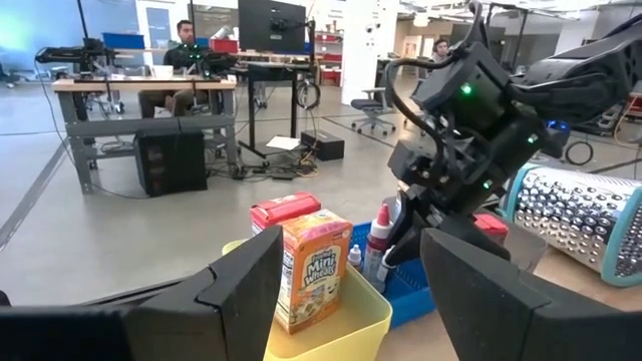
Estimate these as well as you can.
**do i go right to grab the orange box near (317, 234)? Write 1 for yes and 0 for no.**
0

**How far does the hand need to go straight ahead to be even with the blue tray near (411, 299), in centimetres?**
Approx. 19.0 centimetres

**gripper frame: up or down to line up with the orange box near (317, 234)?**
Down

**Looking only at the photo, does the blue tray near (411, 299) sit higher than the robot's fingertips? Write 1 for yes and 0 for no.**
0

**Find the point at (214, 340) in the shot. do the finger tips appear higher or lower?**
Higher

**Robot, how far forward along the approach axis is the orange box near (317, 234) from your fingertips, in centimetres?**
Approx. 18.7 centimetres

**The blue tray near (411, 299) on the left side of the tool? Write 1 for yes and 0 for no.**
0

